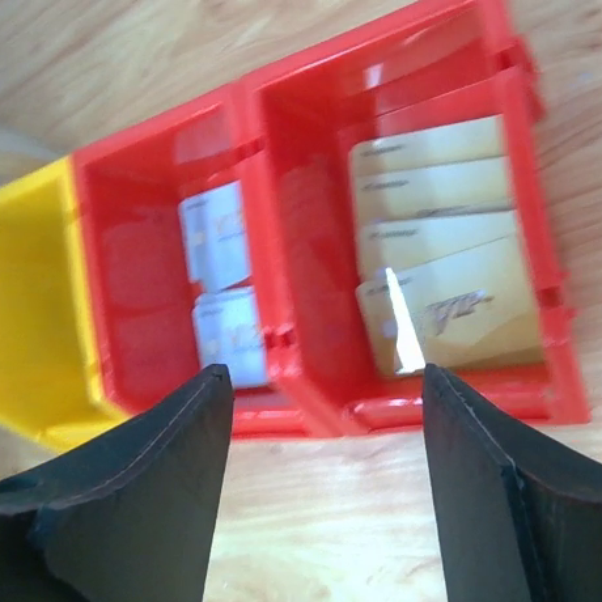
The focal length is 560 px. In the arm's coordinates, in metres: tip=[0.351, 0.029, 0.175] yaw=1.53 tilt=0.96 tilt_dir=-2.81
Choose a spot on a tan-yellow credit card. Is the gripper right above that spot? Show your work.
Tan-yellow credit card: pixel (463, 300)
Going straight down, the gripper lands at: (458, 343)
Gap right in the picture ≈ 0.003 m
Gap up in the picture ≈ 0.022 m
Picture right, in the arm's axes = (cos(yaw), sin(yaw)) = (cos(1.53), sin(1.53)) = (0.041, 0.999)
Picture up, in the arm's axes = (-sin(yaw), cos(yaw)) = (-0.999, 0.041)
Move = gap right × picture right + gap up × picture up = 0.003 × (0.041, 0.999) + 0.022 × (-0.999, 0.041) = (-0.022, 0.004) m
New position = tip + move = (0.351, 0.029) + (-0.022, 0.004) = (0.329, 0.033) m
Distance to move = √((-0.022)² + 0.004²) = 0.022 m
Lined up (within 0.02 m)? 0.022 ≥ 0.02, so no
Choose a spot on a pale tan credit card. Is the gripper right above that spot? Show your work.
Pale tan credit card: pixel (429, 190)
Going straight down, the gripper lands at: (458, 343)
Gap right in the picture ≈ -0.014 m
Gap up in the picture ≈ 0.078 m
Picture right, in the arm's axes = (cos(yaw), sin(yaw)) = (cos(1.53), sin(1.53)) = (0.041, 0.999)
Picture up, in the arm's axes = (-sin(yaw), cos(yaw)) = (-0.999, 0.041)
Move = gap right × picture right + gap up × picture up = -0.014 × (0.041, 0.999) + 0.078 × (-0.999, 0.041) = (-0.078, -0.011) m
New position = tip + move = (0.351, 0.029) + (-0.078, -0.011) = (0.273, 0.018) m
Distance to move = √((-0.078)² + (-0.011)²) = 0.079 m
Lined up (within 0.02 m)? 0.079 ≥ 0.02, so no
